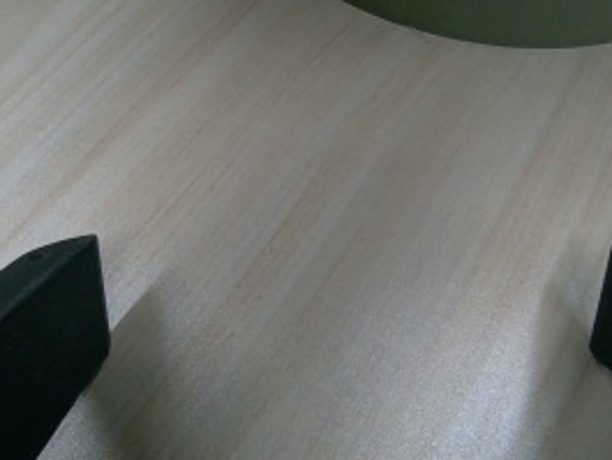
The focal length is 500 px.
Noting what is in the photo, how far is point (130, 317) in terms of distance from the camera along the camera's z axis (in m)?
0.10

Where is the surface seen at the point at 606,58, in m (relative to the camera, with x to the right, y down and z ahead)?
(0.080, -0.046, 0.132)

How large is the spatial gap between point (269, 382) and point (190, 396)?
0.59 inches

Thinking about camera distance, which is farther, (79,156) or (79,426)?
(79,156)

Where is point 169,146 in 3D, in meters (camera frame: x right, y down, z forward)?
(-0.032, -0.020, 0.118)

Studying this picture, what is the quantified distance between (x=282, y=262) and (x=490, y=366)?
0.05 metres

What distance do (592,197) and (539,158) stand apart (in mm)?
15

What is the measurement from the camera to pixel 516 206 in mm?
112

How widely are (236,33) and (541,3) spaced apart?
7.7 centimetres

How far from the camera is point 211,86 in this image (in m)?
0.13

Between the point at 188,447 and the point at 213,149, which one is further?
the point at 213,149

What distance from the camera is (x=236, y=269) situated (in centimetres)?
10.5

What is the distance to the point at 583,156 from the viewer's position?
0.12 metres

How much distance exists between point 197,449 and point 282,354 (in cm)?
2.3

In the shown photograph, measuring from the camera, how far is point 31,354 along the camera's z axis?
0.210 feet

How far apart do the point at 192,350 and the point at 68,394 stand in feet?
0.09

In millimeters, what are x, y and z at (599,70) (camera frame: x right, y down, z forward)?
(77, -42, 130)

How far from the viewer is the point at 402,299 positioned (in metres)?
0.10

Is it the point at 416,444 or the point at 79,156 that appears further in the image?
the point at 79,156

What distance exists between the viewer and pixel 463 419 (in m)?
0.09

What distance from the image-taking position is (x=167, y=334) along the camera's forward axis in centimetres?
9.9
